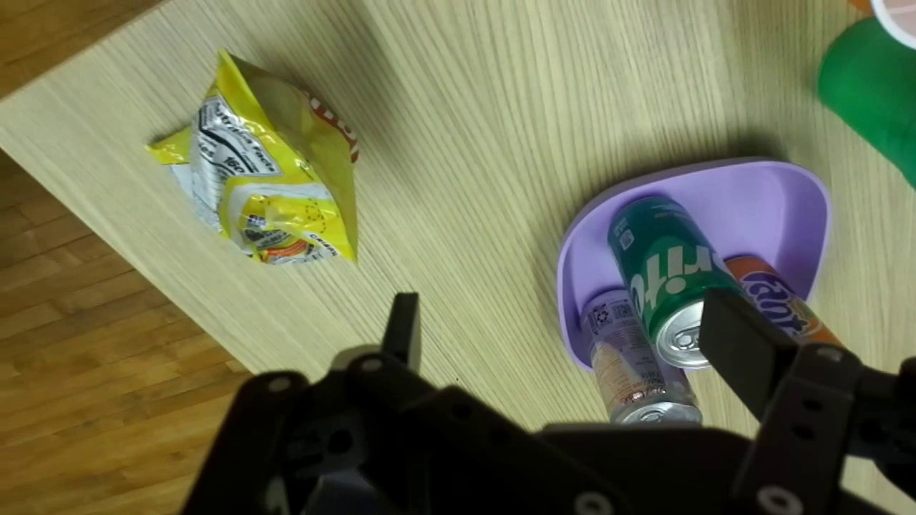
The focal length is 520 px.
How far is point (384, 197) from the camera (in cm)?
34.9
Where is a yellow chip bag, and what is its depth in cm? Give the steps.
Location: (280, 172)
Opposite edges: (196, 112), (357, 233)
Apparent size = √((357 − 196)² + (233 − 112)²) = 201 px
Real size ≈ 9.7 cm
Depth = focal length × real size / apparent size = 520 × 9.7 / 201 = 25.1 cm
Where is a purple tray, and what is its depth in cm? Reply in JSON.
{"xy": [769, 207], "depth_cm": 35.9}
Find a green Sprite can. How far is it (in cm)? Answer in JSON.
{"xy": [658, 265], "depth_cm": 30.6}
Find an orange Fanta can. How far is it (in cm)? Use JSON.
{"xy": [773, 296], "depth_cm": 34.9}
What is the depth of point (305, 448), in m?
0.110
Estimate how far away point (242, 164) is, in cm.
24.6
